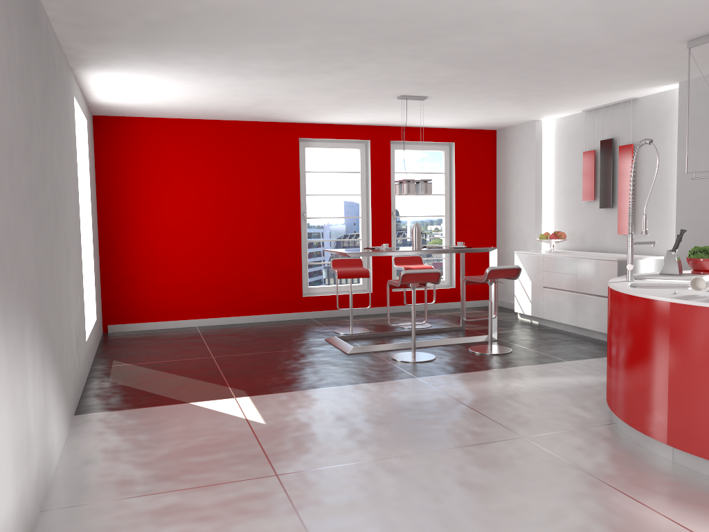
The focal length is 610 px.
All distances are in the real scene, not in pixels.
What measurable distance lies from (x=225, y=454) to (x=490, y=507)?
1518 mm

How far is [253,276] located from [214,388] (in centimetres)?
325

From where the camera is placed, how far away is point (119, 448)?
3.61 m

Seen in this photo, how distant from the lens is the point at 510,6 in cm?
376

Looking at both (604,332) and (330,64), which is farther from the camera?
(604,332)

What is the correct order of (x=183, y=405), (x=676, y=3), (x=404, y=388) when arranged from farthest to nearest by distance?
1. (x=404, y=388)
2. (x=183, y=405)
3. (x=676, y=3)

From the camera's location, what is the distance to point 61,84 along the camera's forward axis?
4.37 metres

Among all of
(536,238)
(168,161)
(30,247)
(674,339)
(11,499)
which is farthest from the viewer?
(536,238)

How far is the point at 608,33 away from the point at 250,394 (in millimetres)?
3710

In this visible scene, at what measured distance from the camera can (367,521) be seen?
269cm

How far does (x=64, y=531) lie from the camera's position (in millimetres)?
2642

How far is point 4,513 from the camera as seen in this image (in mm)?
2144

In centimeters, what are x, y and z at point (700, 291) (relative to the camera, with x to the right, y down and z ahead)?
(194, 15, 345)

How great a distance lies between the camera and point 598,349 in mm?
6065

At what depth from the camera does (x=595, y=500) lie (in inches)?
112

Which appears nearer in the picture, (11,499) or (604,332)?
(11,499)

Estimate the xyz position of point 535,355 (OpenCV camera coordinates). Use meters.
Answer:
(1.72, 0.85, 5.84)

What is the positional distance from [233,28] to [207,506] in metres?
2.98

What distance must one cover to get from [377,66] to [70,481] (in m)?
3.82

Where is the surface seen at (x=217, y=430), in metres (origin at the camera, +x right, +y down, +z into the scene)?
(-0.87, 1.04, 3.89)

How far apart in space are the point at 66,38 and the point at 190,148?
3393 mm

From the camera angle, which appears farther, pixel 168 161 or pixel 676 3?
pixel 168 161

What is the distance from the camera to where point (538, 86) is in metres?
6.09
